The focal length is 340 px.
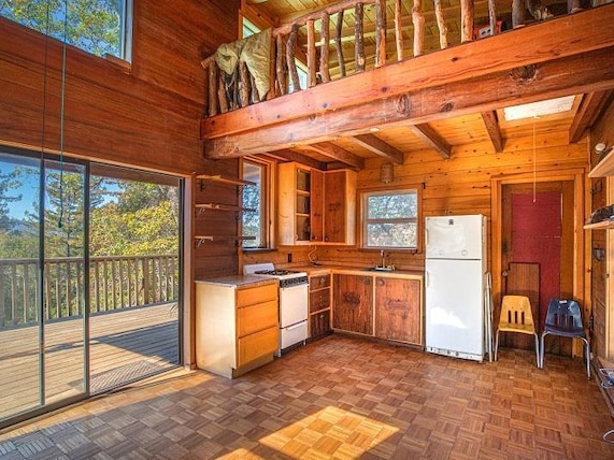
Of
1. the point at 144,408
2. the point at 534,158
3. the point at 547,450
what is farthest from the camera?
the point at 534,158

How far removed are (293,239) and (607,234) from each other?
3165mm

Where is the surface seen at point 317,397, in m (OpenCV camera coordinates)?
(0.09, 1.36, 2.78)

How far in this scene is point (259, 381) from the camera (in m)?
3.12

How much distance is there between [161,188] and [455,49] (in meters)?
3.66

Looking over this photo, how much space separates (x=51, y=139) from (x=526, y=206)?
4.67 meters

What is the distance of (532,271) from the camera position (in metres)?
3.93

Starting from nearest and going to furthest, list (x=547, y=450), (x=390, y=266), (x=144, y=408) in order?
(x=547, y=450), (x=144, y=408), (x=390, y=266)

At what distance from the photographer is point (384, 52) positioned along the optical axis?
7.86 feet

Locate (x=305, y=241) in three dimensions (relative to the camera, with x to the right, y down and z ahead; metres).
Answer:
(-0.01, 0.16, 4.70)

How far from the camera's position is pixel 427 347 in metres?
3.84

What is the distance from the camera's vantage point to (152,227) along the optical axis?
4756 mm

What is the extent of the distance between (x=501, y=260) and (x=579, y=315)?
0.93 metres

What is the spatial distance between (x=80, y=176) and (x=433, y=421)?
3.21 meters

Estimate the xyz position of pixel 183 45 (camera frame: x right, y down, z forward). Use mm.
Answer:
(-1189, -1779, 3331)

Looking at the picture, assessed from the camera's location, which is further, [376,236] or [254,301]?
[376,236]

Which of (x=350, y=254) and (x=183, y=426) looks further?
(x=350, y=254)

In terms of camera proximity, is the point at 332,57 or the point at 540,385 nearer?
the point at 540,385

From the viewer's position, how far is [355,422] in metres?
2.39

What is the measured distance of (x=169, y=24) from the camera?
126 inches

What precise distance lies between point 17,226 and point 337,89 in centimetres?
244

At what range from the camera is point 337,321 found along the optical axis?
456 centimetres

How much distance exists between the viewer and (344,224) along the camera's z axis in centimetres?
485
